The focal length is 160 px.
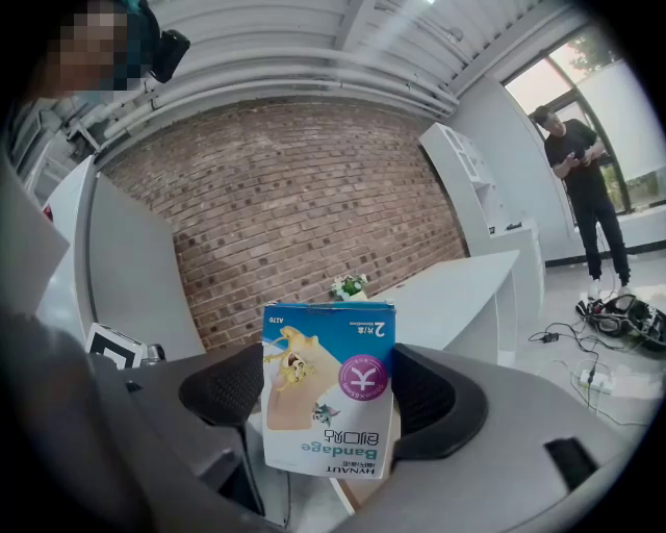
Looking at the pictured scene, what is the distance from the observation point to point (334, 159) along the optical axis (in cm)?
97.0

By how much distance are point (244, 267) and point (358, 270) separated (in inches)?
25.20

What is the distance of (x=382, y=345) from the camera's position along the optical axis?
0.078 metres

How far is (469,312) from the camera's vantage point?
1.183 feet

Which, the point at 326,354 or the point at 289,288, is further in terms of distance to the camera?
the point at 289,288

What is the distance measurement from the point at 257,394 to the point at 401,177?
1.470 m

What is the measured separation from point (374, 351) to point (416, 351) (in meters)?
0.023

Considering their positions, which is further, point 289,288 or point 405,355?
point 289,288

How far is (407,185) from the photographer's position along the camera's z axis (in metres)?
1.144

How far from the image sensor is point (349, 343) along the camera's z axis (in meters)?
0.081

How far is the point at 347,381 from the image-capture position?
0.245 ft

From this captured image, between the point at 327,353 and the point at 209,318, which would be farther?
the point at 209,318

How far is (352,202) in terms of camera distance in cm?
97.1

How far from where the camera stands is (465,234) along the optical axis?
123.1 centimetres

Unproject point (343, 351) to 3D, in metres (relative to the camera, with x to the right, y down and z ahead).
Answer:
(0.006, 0.046, 0.080)

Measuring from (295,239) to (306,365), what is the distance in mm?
811

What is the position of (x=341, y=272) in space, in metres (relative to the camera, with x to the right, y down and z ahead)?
(0.056, 0.033, 0.901)

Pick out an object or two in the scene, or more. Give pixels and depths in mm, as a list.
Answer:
- bandage box (331, 388): 74 mm
